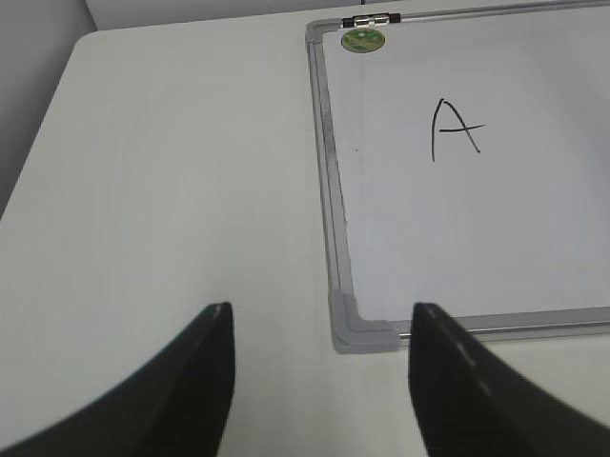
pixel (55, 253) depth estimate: 0.41 m
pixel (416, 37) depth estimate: 0.58 m
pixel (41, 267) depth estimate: 0.40 m
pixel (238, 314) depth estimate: 0.36 m
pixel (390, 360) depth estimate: 0.33 m
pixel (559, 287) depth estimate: 0.36 m
